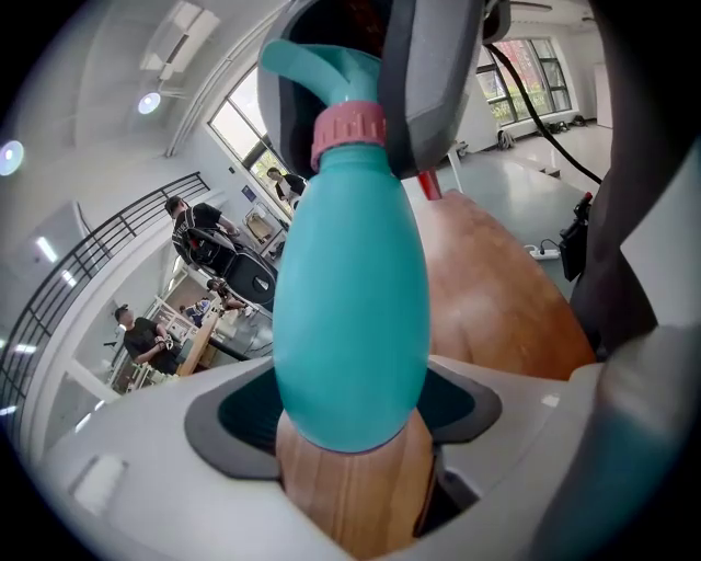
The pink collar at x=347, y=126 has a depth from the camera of 6.5 centimetres.
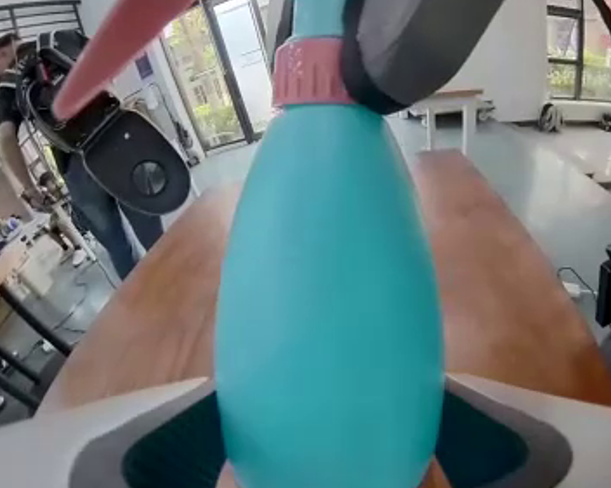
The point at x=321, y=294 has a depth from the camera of 6.9 centimetres.
